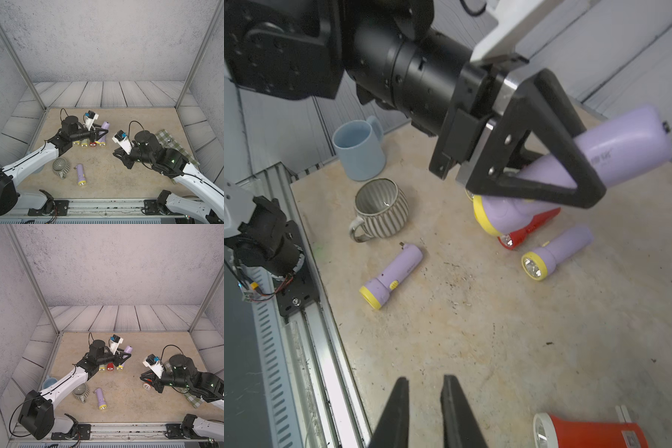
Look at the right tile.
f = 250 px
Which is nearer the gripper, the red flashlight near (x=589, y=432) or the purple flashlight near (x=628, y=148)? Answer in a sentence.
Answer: The jaws are nearer to one of the purple flashlight near (x=628, y=148) and the red flashlight near (x=589, y=432), namely the purple flashlight.
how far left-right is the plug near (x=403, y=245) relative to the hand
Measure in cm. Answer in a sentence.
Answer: Taken left-right from the claw, the plug near (x=403, y=245) is located 4.9 centimeters to the left.
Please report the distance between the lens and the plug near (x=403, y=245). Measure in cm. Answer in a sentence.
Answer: The z-distance from the camera to the plug near (x=403, y=245) is 46.2 centimeters.
